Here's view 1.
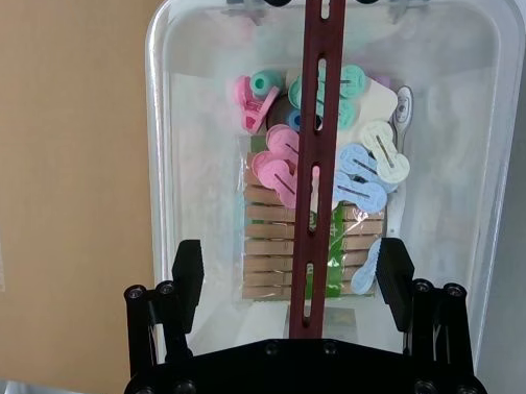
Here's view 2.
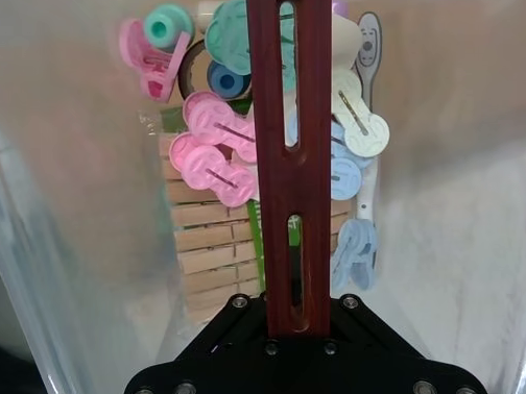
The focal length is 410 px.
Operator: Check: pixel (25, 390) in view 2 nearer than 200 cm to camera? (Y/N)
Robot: Y
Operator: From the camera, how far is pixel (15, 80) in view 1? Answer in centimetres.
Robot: 44.5
